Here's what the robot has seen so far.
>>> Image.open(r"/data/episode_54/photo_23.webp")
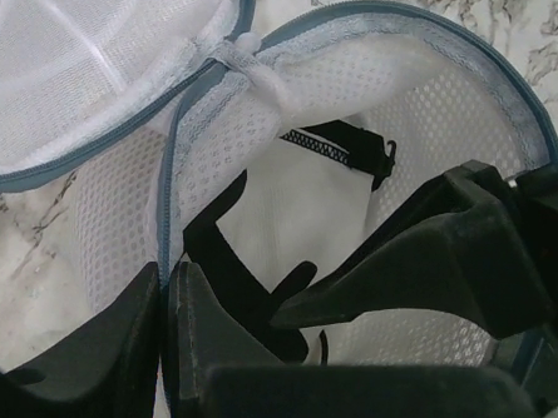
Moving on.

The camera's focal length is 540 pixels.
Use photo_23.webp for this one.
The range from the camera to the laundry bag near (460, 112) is 20.4 centimeters.
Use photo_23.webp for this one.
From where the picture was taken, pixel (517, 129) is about 19.6 centimeters away.
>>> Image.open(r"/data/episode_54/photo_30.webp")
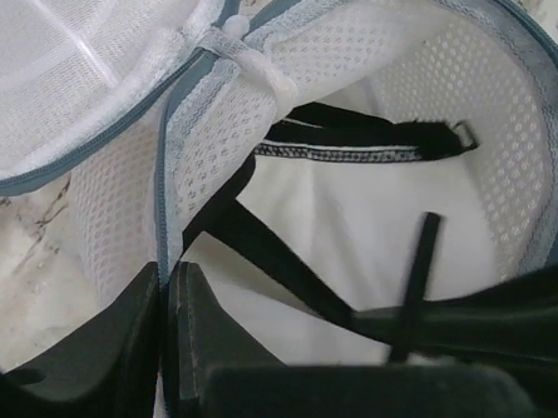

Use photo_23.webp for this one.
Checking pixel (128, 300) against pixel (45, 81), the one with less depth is pixel (128, 300).
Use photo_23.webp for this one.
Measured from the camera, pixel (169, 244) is 13.4 centimeters away.
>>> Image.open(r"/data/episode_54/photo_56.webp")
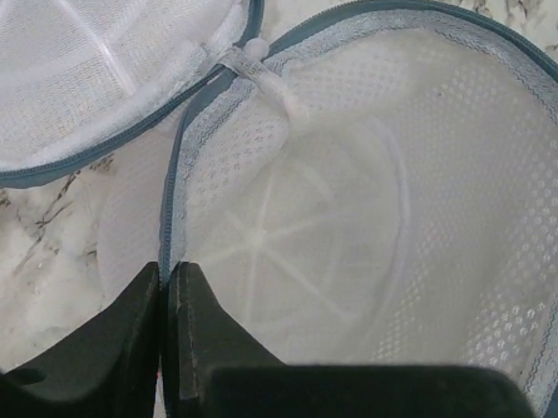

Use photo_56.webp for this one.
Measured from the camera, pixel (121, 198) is 25.1 centimeters away.
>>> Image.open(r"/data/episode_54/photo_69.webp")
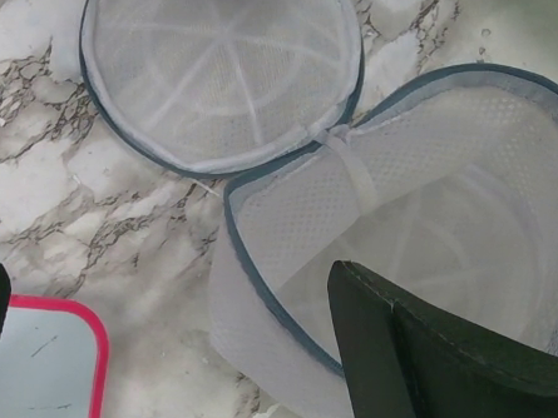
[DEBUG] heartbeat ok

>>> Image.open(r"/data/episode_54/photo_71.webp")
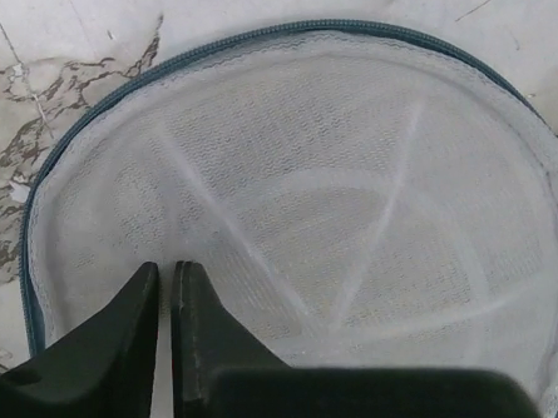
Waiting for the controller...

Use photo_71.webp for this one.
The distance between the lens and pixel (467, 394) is 3.5 centimeters.
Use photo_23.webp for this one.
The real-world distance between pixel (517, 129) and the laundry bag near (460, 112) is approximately 1.9 centimeters.
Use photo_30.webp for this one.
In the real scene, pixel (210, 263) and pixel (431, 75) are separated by 9.6 centimeters, point to point.
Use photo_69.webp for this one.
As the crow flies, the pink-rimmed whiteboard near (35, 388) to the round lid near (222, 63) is 20.3 centimeters.
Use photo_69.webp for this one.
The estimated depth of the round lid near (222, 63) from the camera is 31.7 centimeters.
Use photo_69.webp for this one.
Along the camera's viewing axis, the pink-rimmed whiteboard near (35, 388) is 23.7 centimeters out.
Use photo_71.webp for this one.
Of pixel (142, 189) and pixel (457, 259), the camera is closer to pixel (142, 189).
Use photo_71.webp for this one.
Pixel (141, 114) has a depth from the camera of 13.6 centimeters.
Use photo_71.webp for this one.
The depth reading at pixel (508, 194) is 16.2 centimeters.
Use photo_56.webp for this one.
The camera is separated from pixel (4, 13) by 17.6 centimeters.
